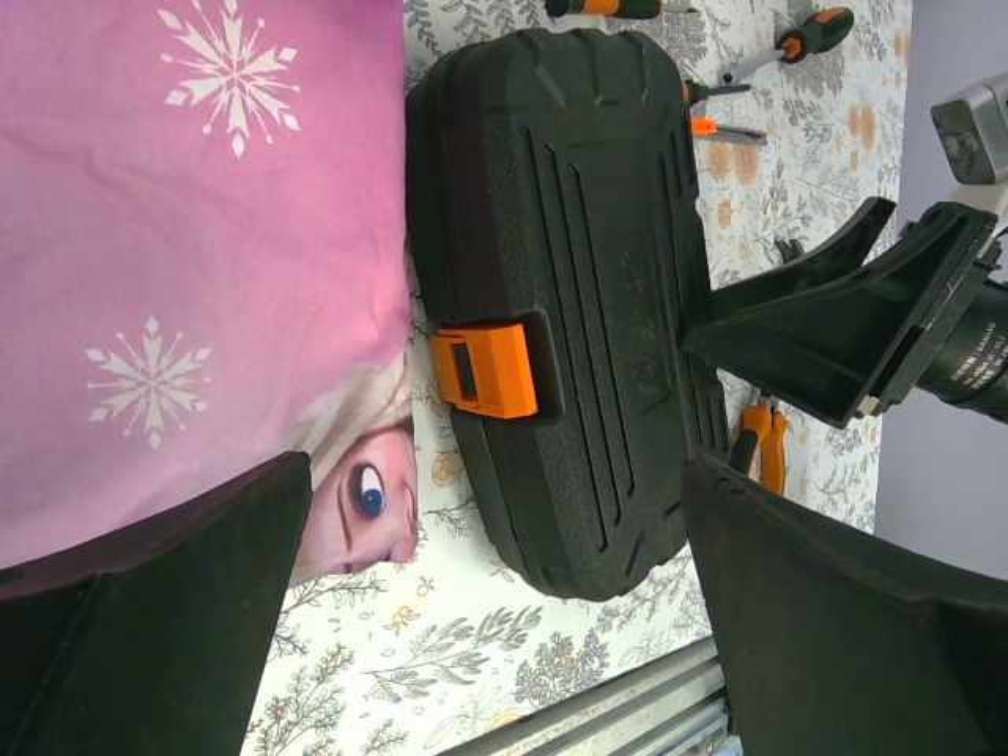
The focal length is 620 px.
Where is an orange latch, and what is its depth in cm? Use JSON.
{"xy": [481, 363], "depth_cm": 24.4}
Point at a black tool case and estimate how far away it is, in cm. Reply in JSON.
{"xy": [552, 169], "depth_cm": 23.3}
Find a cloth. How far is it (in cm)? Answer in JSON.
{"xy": [426, 654], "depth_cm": 28.7}
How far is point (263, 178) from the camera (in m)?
0.185
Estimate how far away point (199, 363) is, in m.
0.180
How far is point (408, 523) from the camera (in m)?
0.237
